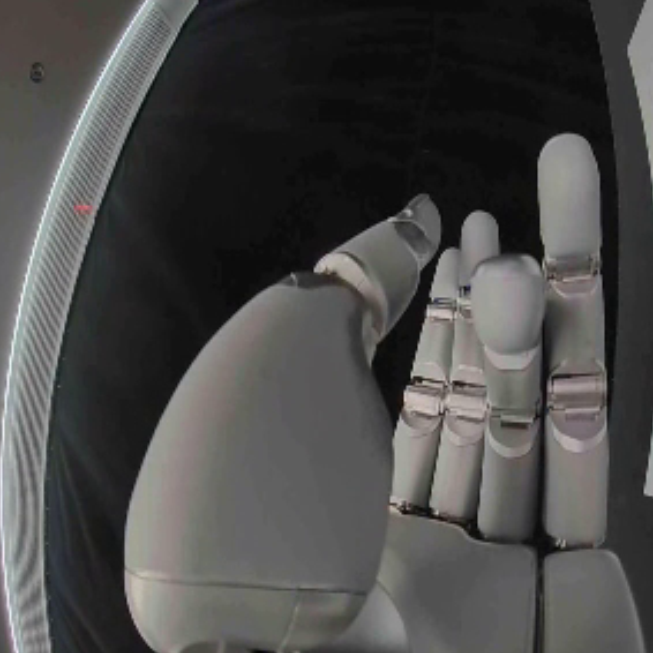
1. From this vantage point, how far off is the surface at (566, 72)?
It's 43.6 cm away.
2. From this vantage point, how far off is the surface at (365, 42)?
It's 66.6 cm away.
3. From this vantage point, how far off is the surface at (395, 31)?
It's 63.5 cm away.
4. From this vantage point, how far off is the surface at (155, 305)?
It's 83.3 cm away.
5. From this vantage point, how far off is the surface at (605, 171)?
It's 38.6 cm away.
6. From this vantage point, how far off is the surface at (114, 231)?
It's 107.0 cm away.
